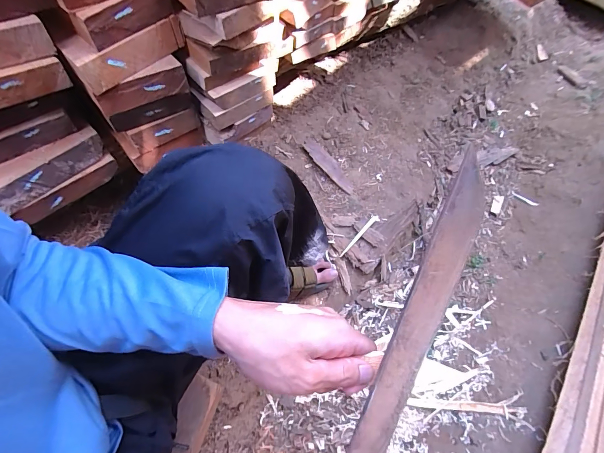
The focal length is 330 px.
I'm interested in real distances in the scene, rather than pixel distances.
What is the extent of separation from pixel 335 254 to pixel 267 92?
39.1 cm

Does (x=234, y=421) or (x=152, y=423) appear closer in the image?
(x=152, y=423)

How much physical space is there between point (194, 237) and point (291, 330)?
0.374 feet

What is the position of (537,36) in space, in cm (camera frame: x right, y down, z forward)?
(93.5, -75.5, 130.2)

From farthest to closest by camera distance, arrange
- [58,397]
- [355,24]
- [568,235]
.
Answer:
[568,235] > [355,24] > [58,397]

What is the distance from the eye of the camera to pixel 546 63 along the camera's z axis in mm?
1293

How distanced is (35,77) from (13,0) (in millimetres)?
78

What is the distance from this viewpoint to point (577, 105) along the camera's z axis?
1177 millimetres

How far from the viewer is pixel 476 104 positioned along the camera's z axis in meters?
1.162

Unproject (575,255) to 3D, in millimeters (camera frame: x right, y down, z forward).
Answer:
(701, 73, 842)

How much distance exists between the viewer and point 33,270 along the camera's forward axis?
0.280 m

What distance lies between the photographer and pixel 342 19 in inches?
29.52

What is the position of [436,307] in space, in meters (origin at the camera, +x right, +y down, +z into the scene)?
(0.111, 0.067, 0.272)

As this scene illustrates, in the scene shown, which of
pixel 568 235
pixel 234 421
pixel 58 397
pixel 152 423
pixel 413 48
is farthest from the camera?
pixel 413 48

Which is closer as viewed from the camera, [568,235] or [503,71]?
[568,235]

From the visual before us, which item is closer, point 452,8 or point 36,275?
point 36,275

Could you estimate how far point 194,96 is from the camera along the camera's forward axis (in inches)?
21.42

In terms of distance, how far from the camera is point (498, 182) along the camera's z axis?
1043 mm

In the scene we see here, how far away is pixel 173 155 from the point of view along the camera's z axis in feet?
0.955

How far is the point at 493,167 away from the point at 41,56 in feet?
3.741

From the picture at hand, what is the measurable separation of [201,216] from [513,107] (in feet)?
4.409

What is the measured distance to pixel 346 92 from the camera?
1027mm

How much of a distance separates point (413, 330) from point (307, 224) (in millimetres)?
247
